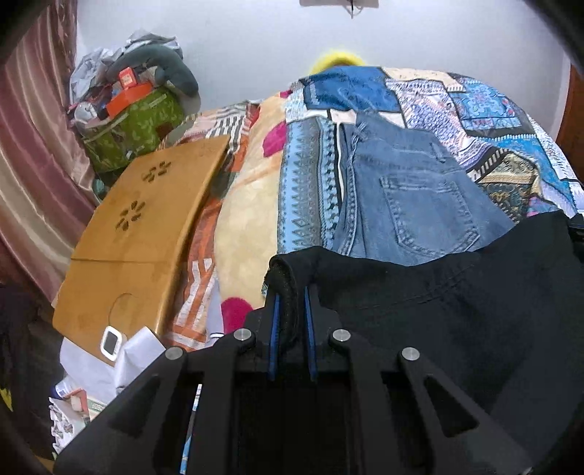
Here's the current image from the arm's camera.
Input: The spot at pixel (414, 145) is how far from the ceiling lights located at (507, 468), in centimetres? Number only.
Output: no ceiling lights in this image
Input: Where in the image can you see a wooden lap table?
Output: (139, 219)
